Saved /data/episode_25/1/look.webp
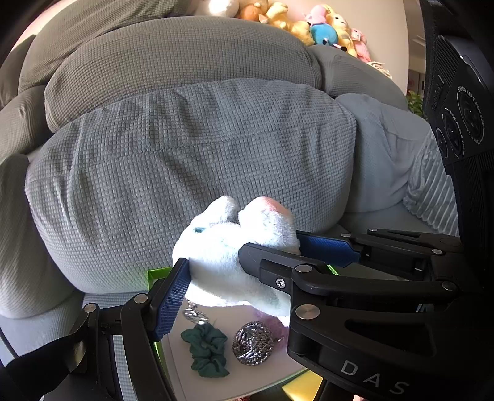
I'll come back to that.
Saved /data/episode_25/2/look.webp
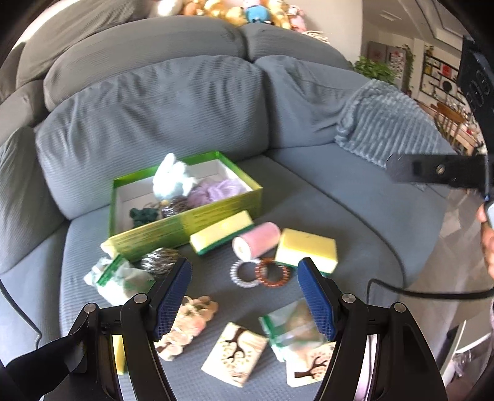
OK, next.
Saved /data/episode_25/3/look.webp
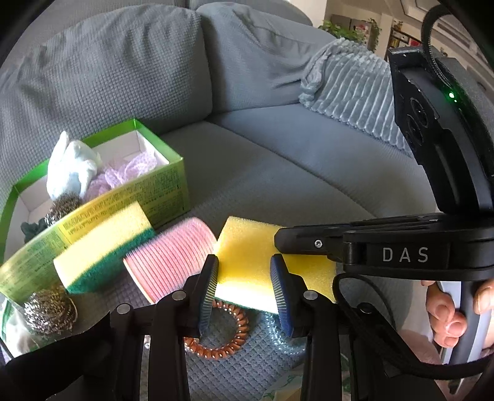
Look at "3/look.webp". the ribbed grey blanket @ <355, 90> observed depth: 44.3 cm
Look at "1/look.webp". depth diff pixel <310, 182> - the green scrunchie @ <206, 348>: 11.8 cm
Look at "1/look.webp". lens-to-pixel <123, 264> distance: 22.9 cm
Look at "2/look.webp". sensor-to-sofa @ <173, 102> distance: 37.5 cm
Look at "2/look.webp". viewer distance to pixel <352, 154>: 63.2 cm
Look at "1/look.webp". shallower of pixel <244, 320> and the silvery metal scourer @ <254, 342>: The silvery metal scourer @ <254, 342>
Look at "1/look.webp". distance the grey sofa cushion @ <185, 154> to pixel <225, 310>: 24.2 cm
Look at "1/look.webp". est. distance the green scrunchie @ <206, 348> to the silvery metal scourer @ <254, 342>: 6.5 cm
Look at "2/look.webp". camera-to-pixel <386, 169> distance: 55.0 cm
